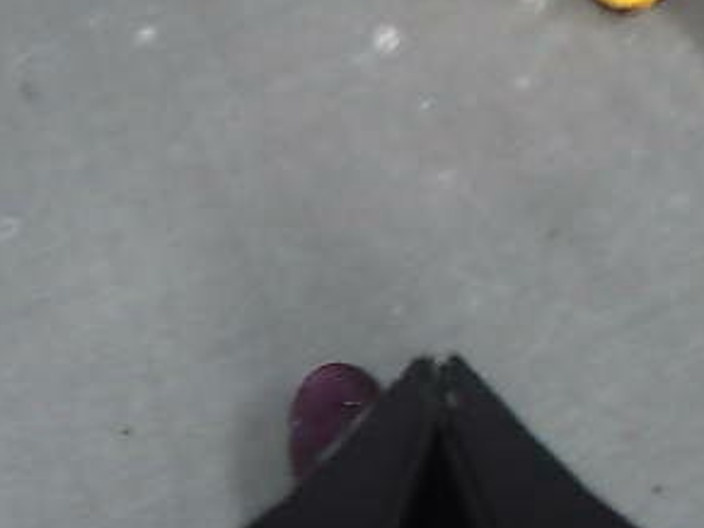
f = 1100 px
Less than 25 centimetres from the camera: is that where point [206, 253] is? no
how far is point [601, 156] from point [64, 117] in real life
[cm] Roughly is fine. 30 centimetres
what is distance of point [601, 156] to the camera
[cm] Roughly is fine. 55 centimetres
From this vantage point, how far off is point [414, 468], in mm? 103 millimetres
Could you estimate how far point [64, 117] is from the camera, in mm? 634 millimetres
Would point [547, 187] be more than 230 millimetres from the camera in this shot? yes
